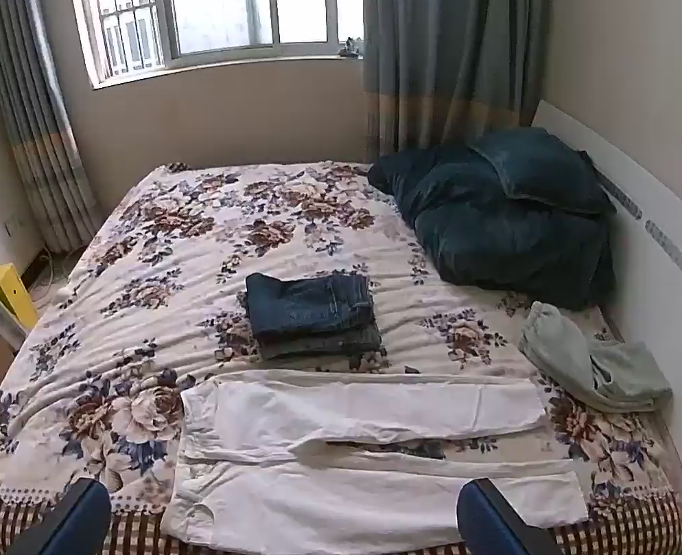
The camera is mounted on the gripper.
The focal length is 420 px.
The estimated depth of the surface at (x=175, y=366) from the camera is 0.9 m.
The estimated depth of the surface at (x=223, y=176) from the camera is 1.8 m.
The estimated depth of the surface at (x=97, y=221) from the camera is 2.2 m.
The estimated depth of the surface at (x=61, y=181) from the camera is 2.0 m.
